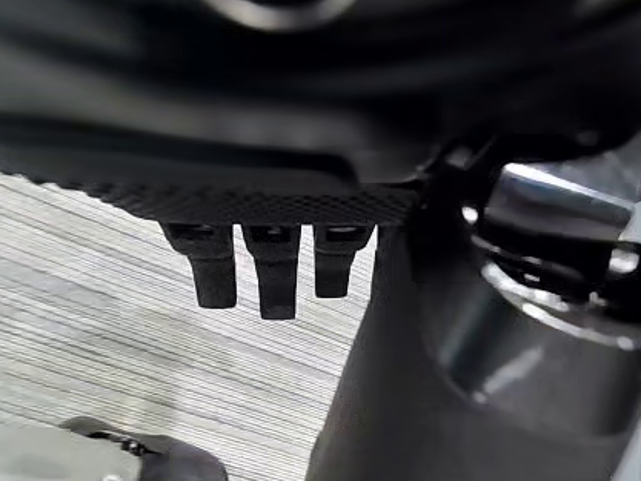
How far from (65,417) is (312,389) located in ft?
0.917

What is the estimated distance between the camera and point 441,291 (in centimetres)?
7.0

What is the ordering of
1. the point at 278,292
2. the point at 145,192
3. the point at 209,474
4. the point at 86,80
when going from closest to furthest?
the point at 86,80
the point at 145,192
the point at 278,292
the point at 209,474

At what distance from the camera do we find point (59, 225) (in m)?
0.543

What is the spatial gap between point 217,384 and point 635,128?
21.89 inches

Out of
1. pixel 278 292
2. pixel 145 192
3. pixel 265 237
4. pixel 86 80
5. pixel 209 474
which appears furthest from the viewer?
pixel 209 474

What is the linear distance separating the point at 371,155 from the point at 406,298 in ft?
0.080

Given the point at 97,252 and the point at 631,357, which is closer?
the point at 631,357

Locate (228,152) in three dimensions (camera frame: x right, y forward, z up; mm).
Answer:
(-13, 67, 12)

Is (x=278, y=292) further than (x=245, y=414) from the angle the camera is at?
No

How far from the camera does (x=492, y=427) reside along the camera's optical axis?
2.65 inches

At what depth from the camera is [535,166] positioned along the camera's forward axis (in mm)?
63

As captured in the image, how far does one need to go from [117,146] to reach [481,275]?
0.054 meters

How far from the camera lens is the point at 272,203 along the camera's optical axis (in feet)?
0.273

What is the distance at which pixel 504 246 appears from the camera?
2.70 inches

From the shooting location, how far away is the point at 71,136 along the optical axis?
0.064 metres

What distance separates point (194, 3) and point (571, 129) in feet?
0.161

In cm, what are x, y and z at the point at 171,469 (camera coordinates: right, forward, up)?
(-17.1, 52.5, -26.3)

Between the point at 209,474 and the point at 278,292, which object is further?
the point at 209,474

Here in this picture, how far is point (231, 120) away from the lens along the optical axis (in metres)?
0.063

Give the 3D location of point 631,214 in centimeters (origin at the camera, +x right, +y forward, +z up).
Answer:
(4.3, 6.3, 0.4)

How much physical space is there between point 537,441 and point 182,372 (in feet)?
1.763

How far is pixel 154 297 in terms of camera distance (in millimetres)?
557
